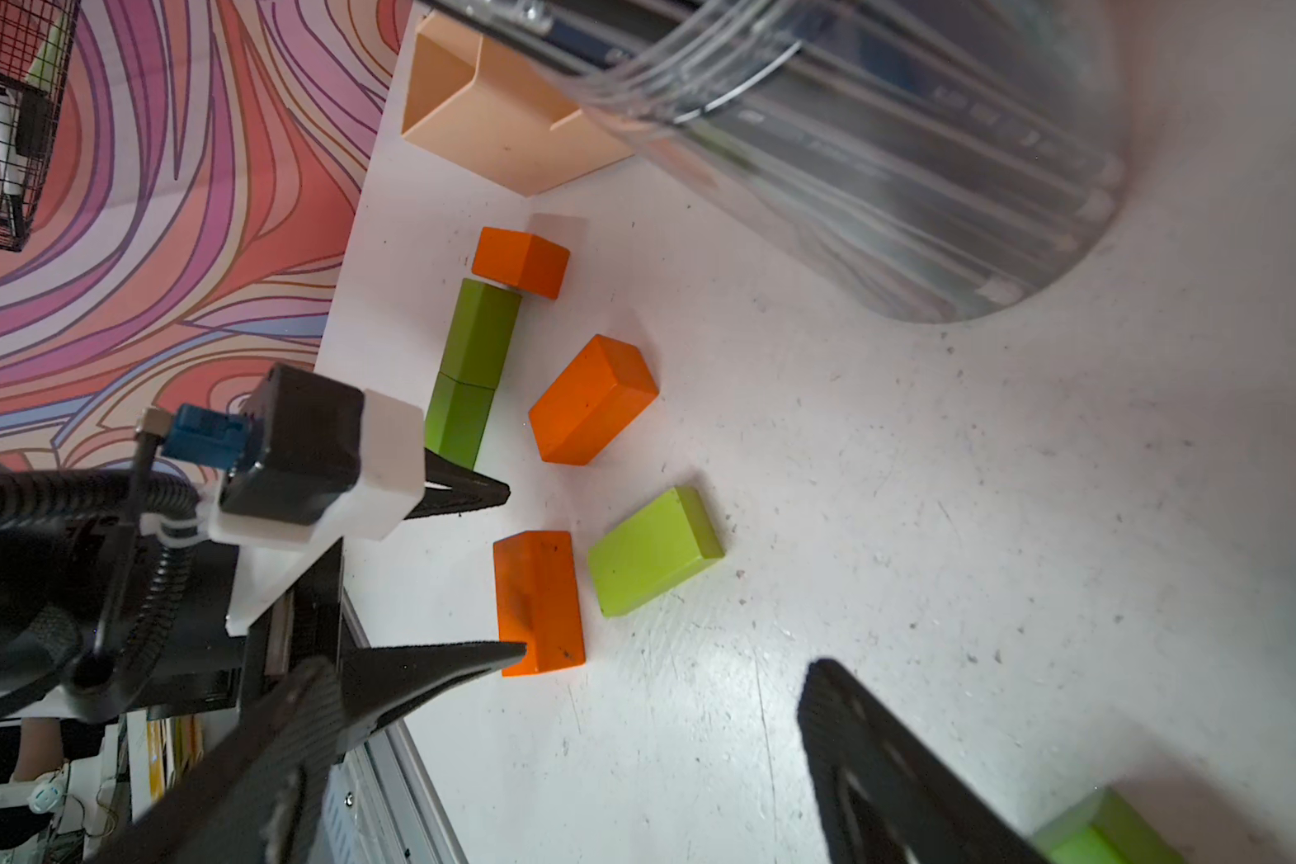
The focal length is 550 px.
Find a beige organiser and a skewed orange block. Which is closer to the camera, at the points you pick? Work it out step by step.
Beige organiser: at (488, 115), depth ≈ 27.9 cm
Skewed orange block: at (521, 259), depth ≈ 31.9 cm
Comparison: 27.9 < 31.9
Closer: beige organiser
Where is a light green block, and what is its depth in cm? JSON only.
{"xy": [659, 548], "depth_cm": 23.0}
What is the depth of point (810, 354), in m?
0.211
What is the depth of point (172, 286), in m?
0.614
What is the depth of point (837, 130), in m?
0.102
